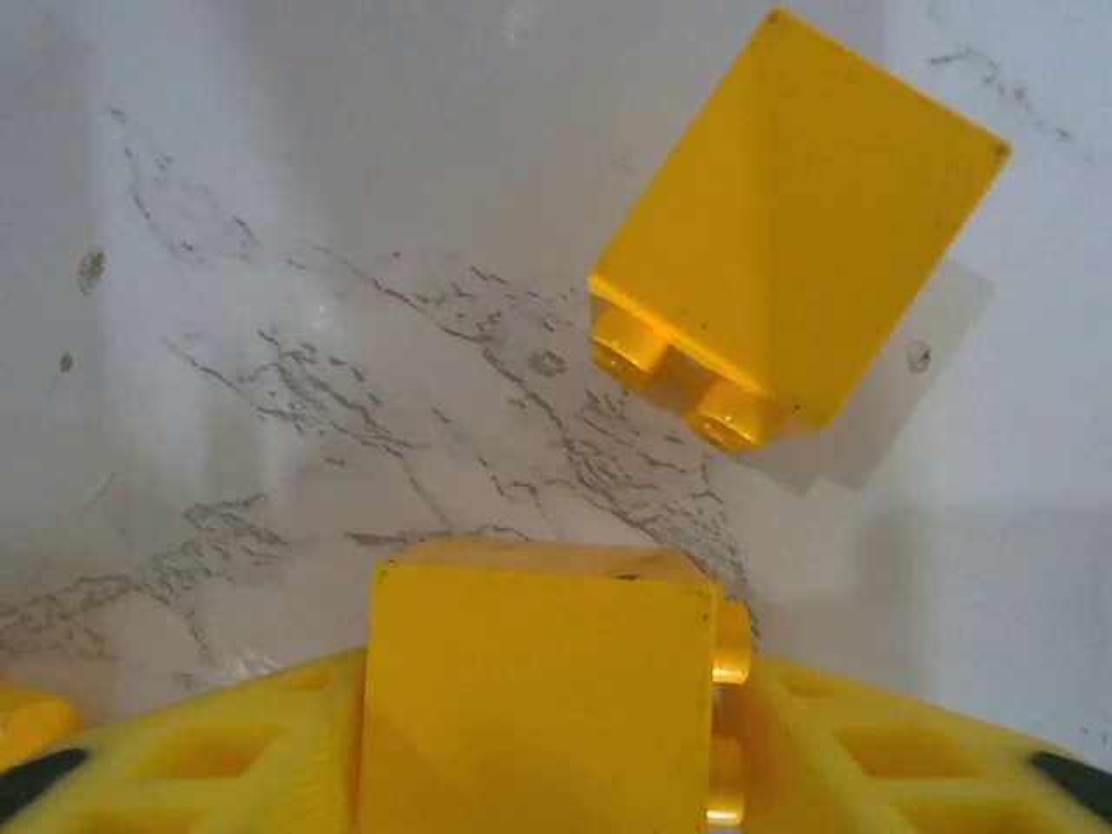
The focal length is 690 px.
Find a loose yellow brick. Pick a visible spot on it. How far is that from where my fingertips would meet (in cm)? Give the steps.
Where the fingertips would meet: pixel (560, 686), depth: about 9.3 cm
Loose yellow brick: pixel (791, 226), depth: about 7.5 cm
Ahead = object depth - fingertip depth = 7.5 - 9.3 = -1.8 cm
Right of the fingertips: about 2.5 cm
Down from the fingertips: about -5.8 cm
Straight-line distance = sqrt(ahead^2 + right^2 + down^2) = sqrt((-1.8)^2 + 2.5^2 + (-5.8)^2) = 6.6 cm
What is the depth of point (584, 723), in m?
0.075
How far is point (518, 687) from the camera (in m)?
0.076
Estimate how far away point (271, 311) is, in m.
0.112
